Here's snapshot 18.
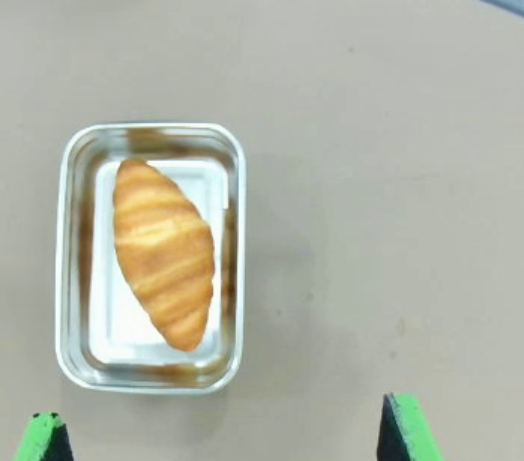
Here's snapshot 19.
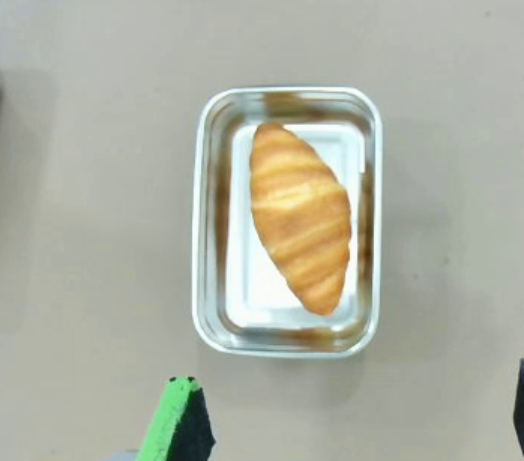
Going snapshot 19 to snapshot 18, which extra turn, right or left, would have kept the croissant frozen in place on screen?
left
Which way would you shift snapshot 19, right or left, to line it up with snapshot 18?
left
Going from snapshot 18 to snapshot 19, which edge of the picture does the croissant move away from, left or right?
left
